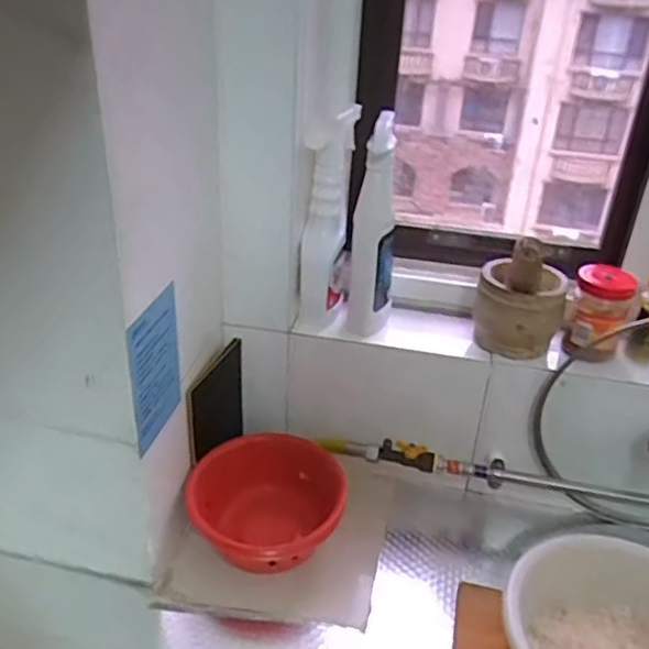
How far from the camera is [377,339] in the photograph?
2.868ft

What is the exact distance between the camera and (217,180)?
79.4 centimetres

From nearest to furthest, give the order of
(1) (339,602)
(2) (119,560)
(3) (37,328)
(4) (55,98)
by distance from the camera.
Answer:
(4) (55,98) < (3) (37,328) < (2) (119,560) < (1) (339,602)

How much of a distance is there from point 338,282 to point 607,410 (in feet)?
1.171

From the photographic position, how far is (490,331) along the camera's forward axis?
80.9 centimetres

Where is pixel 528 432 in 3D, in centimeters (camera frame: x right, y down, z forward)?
(25.2, 13.4, 83.7)

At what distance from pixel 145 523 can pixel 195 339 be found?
0.825 feet

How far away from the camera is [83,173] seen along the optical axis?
0.544 metres

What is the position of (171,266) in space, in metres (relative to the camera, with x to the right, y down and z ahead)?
(-0.191, -0.072, 0.845)

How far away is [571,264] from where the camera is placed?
0.925m

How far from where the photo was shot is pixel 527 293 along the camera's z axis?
0.769 metres

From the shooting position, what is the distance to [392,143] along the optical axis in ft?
2.410

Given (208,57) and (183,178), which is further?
(183,178)

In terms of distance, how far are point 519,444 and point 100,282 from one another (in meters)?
0.537

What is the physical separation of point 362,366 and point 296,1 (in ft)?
1.385

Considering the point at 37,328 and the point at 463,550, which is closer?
the point at 37,328

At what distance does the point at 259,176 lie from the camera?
2.564ft

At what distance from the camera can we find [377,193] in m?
0.767

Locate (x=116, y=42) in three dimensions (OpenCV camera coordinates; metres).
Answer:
(-0.221, -0.300, 0.721)

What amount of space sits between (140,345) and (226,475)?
28.1 centimetres

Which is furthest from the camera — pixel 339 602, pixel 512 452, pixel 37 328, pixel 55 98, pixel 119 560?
pixel 339 602

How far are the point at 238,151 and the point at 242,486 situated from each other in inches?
16.09
